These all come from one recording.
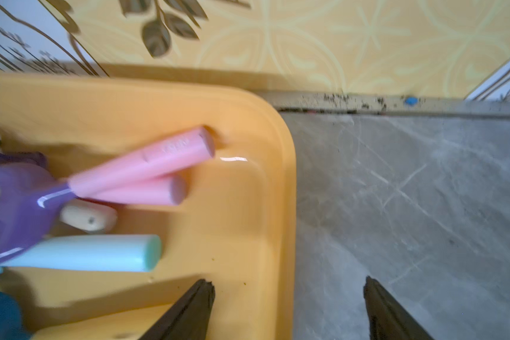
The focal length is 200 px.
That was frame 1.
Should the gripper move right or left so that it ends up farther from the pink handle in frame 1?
Right
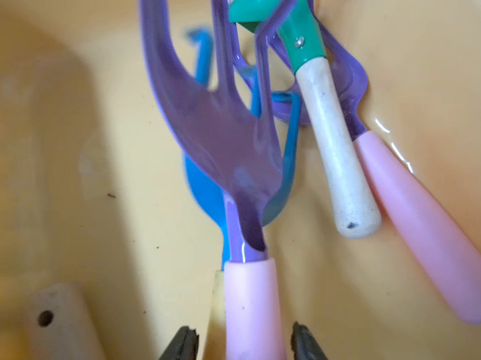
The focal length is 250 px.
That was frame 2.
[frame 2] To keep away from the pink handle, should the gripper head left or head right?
Left
